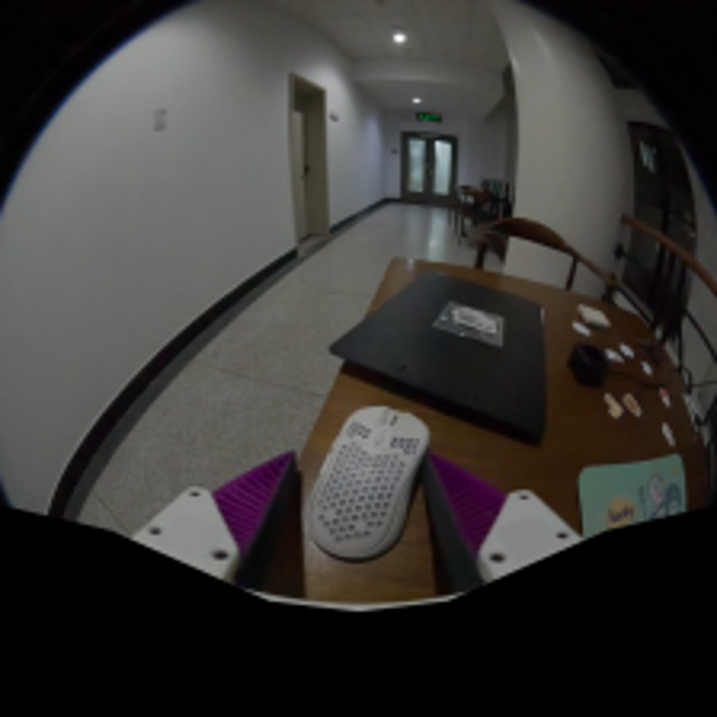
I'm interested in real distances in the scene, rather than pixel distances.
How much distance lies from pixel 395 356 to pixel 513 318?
28.3cm

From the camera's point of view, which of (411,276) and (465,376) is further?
(411,276)

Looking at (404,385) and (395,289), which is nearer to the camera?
(404,385)

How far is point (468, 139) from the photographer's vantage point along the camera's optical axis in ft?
15.969

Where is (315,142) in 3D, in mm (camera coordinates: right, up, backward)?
(-628, 3089, -3093)

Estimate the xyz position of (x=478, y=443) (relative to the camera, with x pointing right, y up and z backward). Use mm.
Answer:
(139, -100, -295)

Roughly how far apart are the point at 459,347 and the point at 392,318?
13.0 cm

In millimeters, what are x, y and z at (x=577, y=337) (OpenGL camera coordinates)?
(467, 42, -459)

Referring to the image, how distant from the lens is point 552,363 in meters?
0.400

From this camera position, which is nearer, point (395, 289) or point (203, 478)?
point (395, 289)

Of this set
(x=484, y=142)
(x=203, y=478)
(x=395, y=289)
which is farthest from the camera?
(x=484, y=142)

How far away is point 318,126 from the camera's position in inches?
115.12

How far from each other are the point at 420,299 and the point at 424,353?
181 millimetres

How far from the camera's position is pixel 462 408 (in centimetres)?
32.9

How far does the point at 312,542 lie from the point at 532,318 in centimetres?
55.0

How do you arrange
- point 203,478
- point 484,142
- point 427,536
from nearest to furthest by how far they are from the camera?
1. point 427,536
2. point 203,478
3. point 484,142

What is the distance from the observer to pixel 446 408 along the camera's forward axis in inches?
13.36

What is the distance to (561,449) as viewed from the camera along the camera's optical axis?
26.9 centimetres

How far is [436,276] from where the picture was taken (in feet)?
2.104

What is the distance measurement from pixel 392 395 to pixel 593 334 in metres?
0.521

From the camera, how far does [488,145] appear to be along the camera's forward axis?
15.716 ft

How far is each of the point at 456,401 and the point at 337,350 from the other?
18.4 cm

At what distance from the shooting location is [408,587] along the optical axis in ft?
0.573
